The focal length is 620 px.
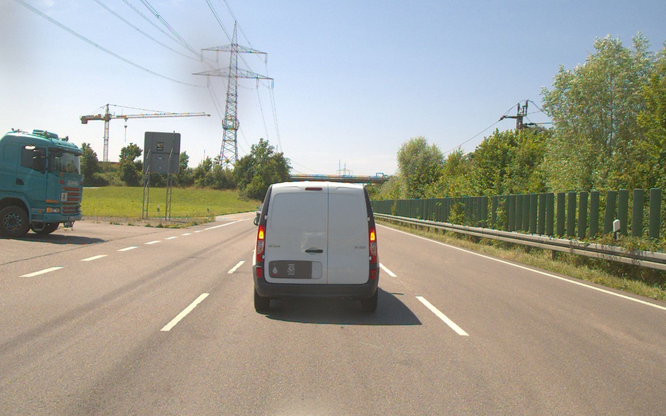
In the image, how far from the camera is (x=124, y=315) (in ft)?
26.5

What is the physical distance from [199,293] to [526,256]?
11071 mm

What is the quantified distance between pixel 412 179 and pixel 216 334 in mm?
47373

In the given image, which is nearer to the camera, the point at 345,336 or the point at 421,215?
the point at 345,336

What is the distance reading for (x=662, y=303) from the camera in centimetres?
1016

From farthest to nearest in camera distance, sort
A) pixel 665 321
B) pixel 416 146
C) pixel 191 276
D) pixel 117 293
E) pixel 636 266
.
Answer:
pixel 416 146, pixel 636 266, pixel 191 276, pixel 117 293, pixel 665 321

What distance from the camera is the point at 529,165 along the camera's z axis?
2719 cm

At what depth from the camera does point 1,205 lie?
20996 mm

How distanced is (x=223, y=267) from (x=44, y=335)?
735cm

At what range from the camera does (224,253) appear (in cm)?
1822

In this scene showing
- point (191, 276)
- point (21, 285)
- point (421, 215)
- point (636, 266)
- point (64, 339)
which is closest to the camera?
point (64, 339)

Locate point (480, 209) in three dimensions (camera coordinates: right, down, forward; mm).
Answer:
(6037, 57, 25405)

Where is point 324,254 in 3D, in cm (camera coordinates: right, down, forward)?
(-11, 58, 821)

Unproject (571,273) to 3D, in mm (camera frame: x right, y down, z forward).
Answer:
(5559, 1454, 14479)

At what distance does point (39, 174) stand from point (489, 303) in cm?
1660

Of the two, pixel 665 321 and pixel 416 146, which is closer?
pixel 665 321

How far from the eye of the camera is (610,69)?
19.9m

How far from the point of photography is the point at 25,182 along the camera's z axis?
2055 cm

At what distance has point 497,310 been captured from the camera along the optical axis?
29.9 ft

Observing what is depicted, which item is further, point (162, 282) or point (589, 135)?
point (589, 135)

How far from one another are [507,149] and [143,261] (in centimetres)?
2113

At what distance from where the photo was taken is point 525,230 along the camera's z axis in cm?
1975

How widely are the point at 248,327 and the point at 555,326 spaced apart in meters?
3.91
